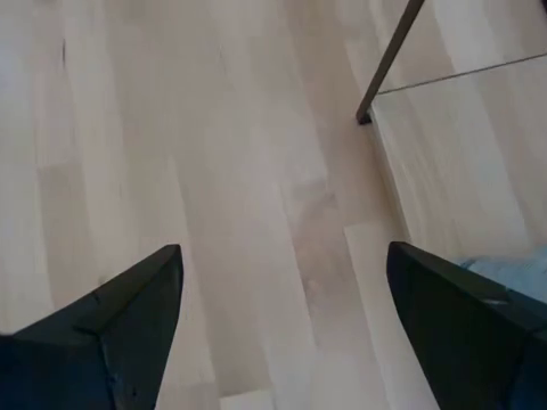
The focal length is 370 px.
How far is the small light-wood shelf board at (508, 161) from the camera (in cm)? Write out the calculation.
Real size ≈ 14.8 cm
Opposite edges: (490, 70), (526, 249)
Size in pixels = √((526 - 490)² + (249 - 70)²) = 183 px
Depth = focal length · real size / size in pixels = 370 · 14.8 / 183 = 29.9 cm
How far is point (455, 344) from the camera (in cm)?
7.5
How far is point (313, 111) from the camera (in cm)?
35.6
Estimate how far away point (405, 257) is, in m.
0.09
